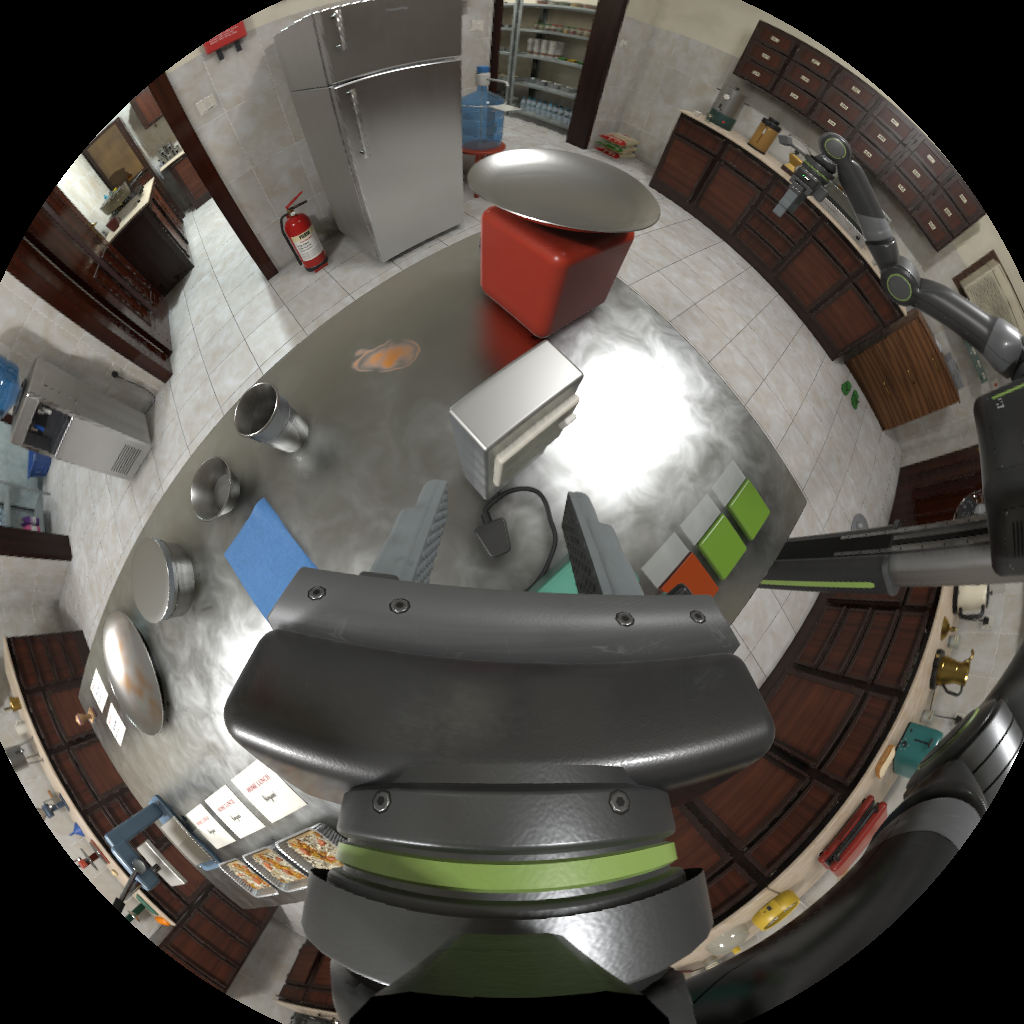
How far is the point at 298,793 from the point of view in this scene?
0.34 metres

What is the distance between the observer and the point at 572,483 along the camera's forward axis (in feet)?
1.42

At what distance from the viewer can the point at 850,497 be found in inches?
57.14

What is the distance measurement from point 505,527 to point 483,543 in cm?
3.2

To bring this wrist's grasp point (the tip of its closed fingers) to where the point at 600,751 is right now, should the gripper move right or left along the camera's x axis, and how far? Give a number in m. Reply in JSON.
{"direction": "right", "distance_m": 0.017}

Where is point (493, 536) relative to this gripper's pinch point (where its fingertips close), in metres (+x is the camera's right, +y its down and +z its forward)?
(-0.019, 0.032, 0.228)

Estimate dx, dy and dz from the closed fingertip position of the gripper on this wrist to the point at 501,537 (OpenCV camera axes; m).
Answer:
(-0.009, 0.034, 0.229)

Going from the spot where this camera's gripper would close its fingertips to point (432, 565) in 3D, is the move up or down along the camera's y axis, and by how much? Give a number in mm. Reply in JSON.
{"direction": "down", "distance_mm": 25}

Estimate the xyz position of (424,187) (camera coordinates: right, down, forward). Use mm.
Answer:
(-421, -1560, 1052)

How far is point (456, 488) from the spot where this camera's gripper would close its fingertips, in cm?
26.6

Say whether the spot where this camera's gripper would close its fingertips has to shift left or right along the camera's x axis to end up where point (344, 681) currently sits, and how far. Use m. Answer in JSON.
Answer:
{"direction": "left", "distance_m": 0.027}

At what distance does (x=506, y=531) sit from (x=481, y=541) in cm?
3.1

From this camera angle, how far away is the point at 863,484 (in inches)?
58.43

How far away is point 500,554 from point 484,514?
0.05 m

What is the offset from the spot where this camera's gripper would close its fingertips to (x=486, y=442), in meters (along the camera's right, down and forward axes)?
(-0.014, -0.043, 0.060)

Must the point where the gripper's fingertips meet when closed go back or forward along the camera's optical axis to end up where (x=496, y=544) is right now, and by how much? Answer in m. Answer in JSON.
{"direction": "forward", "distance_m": 0.227}

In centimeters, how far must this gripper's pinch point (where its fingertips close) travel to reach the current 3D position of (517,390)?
10.7

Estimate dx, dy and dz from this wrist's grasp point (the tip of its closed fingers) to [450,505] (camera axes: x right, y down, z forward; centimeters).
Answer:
(-7.4, -0.4, 25.3)

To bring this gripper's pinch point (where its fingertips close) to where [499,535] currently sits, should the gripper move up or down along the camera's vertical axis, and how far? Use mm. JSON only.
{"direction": "down", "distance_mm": 31}

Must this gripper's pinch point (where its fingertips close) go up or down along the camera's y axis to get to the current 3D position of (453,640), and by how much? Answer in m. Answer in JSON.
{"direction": "down", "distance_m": 0.029}
